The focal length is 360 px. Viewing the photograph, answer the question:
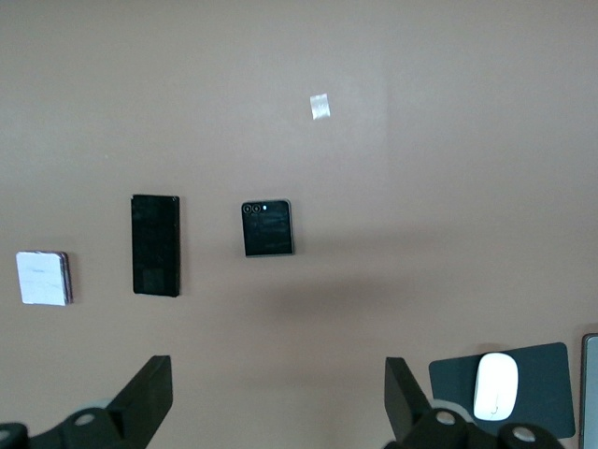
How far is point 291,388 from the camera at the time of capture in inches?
23.13

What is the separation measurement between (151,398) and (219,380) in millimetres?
507

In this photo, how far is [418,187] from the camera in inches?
20.35

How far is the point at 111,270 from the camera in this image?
573mm

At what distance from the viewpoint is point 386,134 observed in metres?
0.507

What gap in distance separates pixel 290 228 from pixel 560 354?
45.1 centimetres

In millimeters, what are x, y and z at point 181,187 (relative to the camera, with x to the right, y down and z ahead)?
(-180, -61, 541)

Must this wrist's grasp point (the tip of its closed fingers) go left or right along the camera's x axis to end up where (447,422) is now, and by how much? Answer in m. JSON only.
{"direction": "right", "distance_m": 0.051}

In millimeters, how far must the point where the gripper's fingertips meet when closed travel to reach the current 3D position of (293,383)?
462

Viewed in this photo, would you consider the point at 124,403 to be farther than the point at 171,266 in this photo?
No

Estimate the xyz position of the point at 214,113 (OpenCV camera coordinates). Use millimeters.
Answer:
(-125, -165, 518)

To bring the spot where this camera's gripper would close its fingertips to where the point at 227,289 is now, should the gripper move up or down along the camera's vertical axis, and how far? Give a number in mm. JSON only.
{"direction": "down", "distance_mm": 33}

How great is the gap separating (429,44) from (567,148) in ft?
0.780

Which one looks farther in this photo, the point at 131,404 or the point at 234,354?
the point at 234,354

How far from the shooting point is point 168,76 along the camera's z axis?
51.2 centimetres

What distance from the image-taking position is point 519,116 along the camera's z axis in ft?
1.608

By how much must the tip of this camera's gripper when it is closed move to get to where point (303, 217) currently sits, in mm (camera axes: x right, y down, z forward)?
(12, -79, 372)

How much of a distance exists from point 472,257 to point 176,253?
1.453 feet

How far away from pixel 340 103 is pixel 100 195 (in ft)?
1.268

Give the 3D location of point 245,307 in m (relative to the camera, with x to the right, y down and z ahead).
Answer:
(-0.089, 0.123, 0.568)

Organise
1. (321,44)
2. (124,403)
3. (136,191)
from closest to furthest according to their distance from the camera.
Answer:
(124,403)
(321,44)
(136,191)

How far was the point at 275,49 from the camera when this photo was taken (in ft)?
1.629

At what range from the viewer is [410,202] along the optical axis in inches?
20.53

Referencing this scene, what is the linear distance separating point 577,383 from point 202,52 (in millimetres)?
742

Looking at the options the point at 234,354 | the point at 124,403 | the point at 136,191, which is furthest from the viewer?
the point at 234,354

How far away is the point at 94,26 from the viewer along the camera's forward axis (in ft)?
1.664
